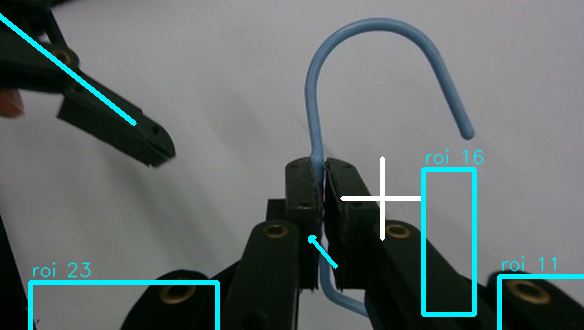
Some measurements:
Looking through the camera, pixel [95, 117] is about 0.11 m away.
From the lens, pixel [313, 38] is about 0.23 m away.
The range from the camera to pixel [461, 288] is 0.05 m.
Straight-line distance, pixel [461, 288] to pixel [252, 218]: 0.13 m.
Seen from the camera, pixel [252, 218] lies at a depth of 0.17 m.
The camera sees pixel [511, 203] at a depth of 0.17 m.
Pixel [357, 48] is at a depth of 0.22 m.
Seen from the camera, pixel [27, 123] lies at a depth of 0.20 m.
